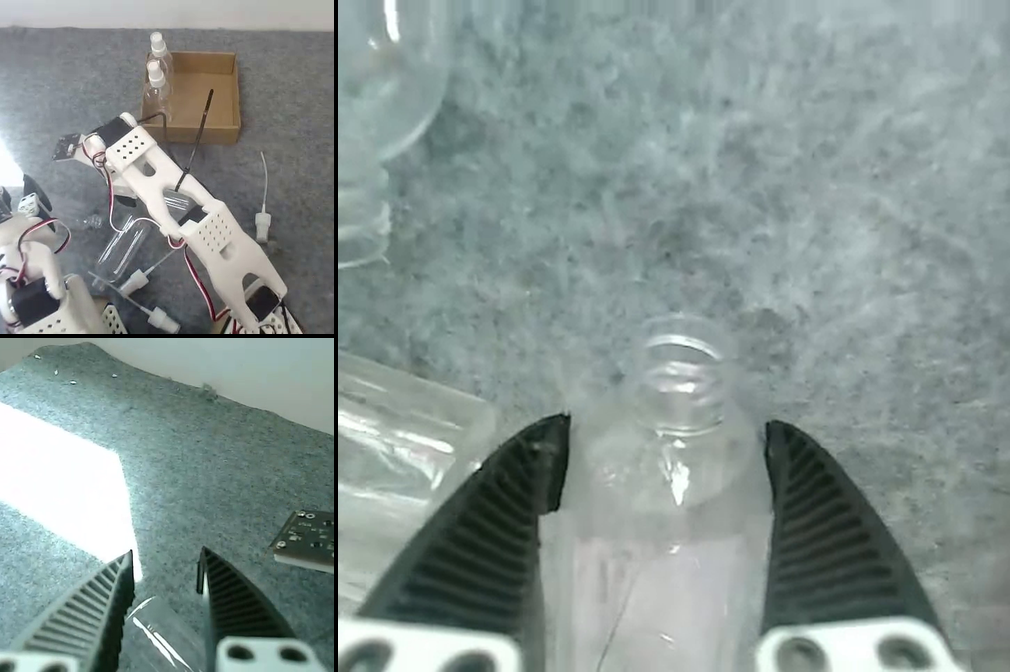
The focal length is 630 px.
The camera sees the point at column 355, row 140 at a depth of 113 mm.
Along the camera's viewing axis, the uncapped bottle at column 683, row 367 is 130 mm out.
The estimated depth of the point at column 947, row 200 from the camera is 113 mm.
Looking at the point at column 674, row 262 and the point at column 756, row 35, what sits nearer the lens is the point at column 756, row 35.
